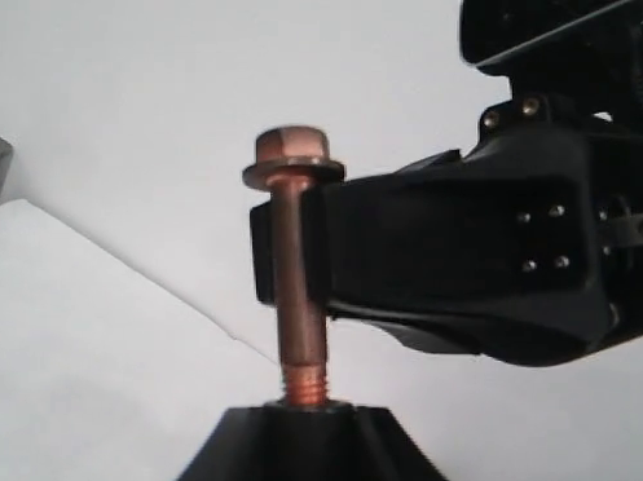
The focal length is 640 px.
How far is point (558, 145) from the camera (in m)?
0.133
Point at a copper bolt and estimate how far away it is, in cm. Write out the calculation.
Pixel: (294, 162)
Edges: (293, 127), (293, 405)
Span in the image = 405 − 127 = 278 px
Physical span ≈ 4.9 cm
Depth = focal length × physical span ÷ span in the image = 640 × 4.9 ÷ 278 = 11.3 cm
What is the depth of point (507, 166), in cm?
13.4
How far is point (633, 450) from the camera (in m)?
0.677
